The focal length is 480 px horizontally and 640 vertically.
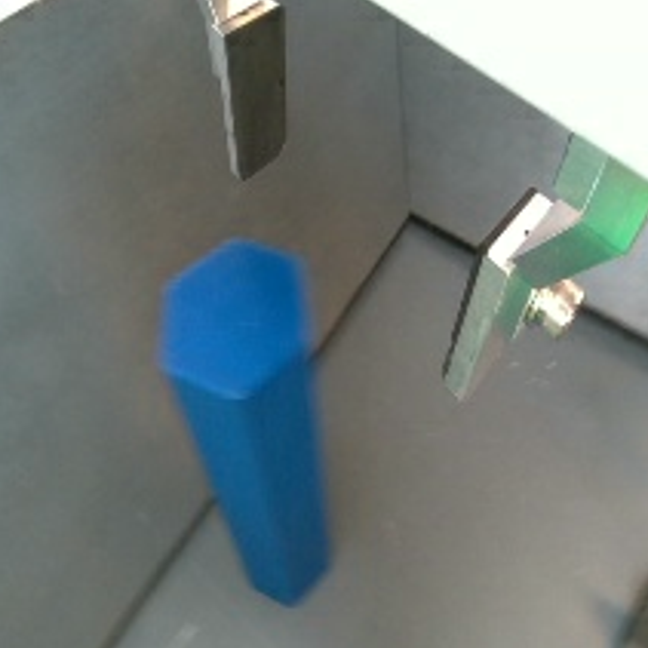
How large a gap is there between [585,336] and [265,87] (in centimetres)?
27.8

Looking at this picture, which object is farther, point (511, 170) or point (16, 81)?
point (511, 170)

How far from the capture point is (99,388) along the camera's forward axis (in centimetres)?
24.4

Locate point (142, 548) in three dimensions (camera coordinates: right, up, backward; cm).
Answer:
(-9.6, -8.9, -25.0)

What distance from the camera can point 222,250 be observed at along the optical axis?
166mm

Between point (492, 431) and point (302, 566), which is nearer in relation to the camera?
point (302, 566)

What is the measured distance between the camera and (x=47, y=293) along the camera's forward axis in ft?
0.769

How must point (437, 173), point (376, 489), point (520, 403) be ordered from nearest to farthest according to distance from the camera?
point (376, 489), point (520, 403), point (437, 173)

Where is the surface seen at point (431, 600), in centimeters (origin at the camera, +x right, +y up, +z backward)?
(5.6, -10.9, -24.8)

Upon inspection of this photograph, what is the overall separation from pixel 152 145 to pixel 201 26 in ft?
0.225

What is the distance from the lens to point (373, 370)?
323 mm

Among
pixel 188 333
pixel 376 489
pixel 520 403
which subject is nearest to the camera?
pixel 188 333

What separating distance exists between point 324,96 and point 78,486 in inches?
9.55

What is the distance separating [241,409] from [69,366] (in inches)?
5.65

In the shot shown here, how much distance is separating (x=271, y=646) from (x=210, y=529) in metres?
0.061

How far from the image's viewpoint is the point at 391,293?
0.356 metres

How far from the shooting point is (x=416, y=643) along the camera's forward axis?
0.238 meters

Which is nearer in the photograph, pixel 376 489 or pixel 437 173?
pixel 376 489

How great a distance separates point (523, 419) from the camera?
299mm

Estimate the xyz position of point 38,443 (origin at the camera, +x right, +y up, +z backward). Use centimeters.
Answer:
(-13.7, -4.3, -22.7)

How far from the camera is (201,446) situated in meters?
0.165

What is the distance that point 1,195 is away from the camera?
227 mm

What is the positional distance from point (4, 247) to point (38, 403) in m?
0.058
